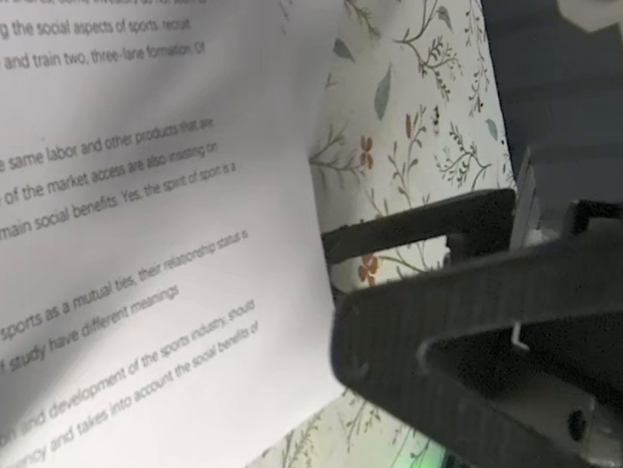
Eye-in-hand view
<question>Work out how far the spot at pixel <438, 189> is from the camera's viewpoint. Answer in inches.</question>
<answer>Roughly 14.1in.</answer>
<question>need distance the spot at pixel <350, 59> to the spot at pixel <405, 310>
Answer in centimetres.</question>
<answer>Roughly 17.4cm.</answer>
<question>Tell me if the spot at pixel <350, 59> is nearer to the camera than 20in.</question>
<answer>Yep.</answer>
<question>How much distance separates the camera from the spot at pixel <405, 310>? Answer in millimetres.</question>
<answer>Roughly 110mm.</answer>
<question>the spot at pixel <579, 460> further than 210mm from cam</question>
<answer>Nope.</answer>
